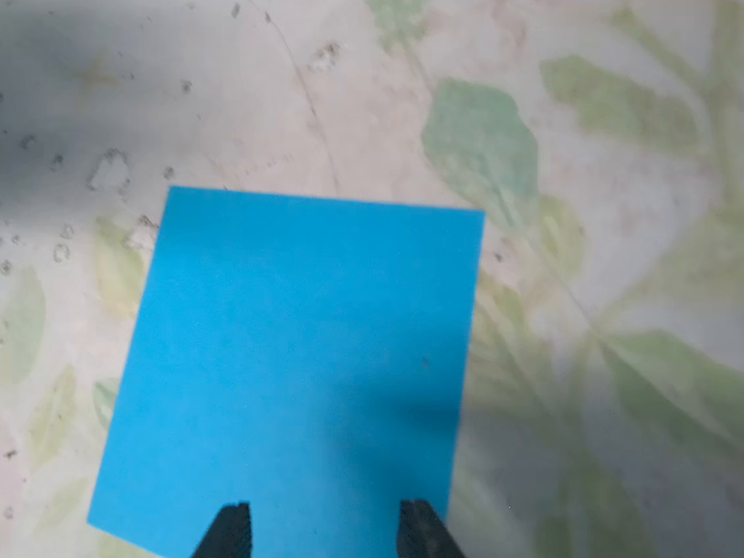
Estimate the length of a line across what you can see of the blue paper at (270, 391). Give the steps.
Actual size ≈ 11.9 cm
Opposite edges: (128, 357), (455, 437)
Size in pixels = √((455 − 128)² + (437 − 357)²) = 337 px
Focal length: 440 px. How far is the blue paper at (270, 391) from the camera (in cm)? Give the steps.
Depth = focal length × actual size ÷ size in pixels = 440 × 11.9 ÷ 337 = 15.5 cm
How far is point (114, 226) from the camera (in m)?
0.19
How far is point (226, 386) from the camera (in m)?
0.15
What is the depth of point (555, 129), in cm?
13.8
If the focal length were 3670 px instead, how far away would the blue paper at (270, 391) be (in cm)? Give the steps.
Depth = focal length × actual size ÷ size in pixels = 3670 × 11.9 ÷ 337 = 129.6 cm
